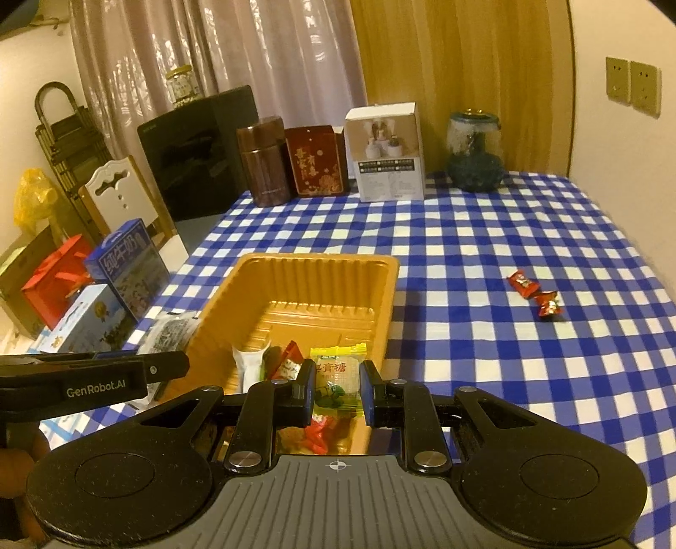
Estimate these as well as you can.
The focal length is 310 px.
Does the gap between the lens and point (328, 112) exceed 3000 millimeters?
[1] No
[2] Yes
Answer: 1
i need the depth for the curtain at (271, 55)
[1] 2423 millimeters
[2] 1203 millimeters
Answer: 2
Quick one: depth of the tabletop at (507, 237)?
[1] 467 millimeters
[2] 684 millimeters
[3] 1002 millimeters
[4] 319 millimeters
Answer: 1
